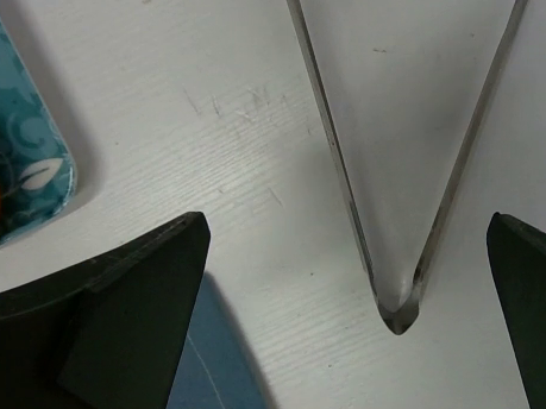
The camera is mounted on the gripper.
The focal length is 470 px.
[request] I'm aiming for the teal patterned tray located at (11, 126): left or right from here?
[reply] left
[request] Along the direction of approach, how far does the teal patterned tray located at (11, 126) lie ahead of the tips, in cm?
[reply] 8 cm
